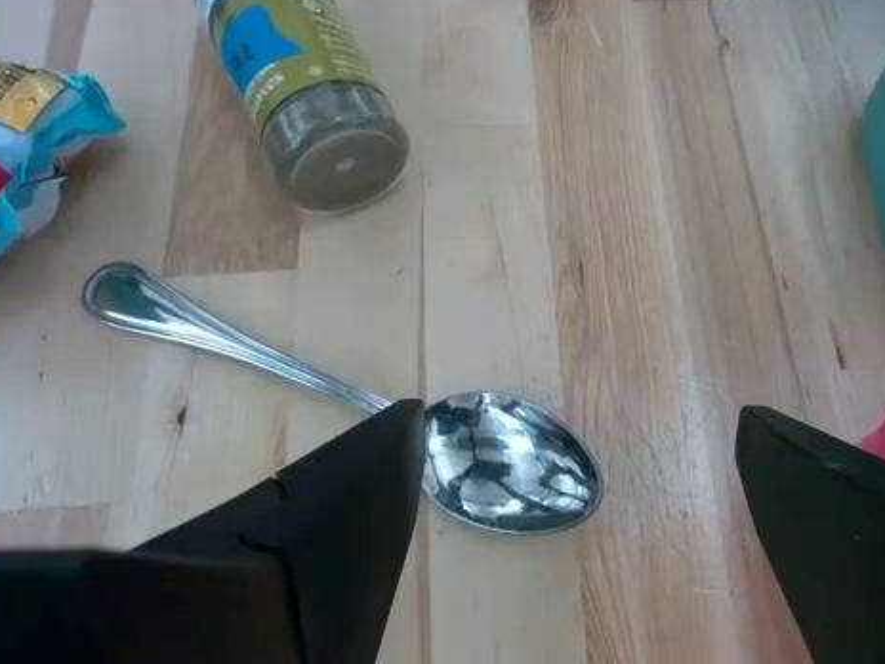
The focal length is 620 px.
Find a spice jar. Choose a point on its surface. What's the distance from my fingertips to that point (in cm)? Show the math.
Where the fingertips would meet: pixel (587, 427), depth ≈ 10.9 cm
Spice jar: pixel (332, 138), depth ≈ 18.6 cm
Ahead = object depth - fingertip depth = 18.6 - 10.9 = 7.7 cm
Right of the fingertips ≈ -6.9 cm
Down from the fingertips ≈ -7.4 cm
Straight-line distance = √(ahead² + right² + down²) = √(7.7² + (-6.9)² + (-7.4)²) = 12.7 cm
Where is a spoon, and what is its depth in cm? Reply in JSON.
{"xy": [512, 470], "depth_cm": 17.5}
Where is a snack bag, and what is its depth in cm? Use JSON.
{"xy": [12, 117], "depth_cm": 18.8}
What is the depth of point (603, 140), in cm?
23.3
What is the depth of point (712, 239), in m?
0.22
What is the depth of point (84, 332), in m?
0.20
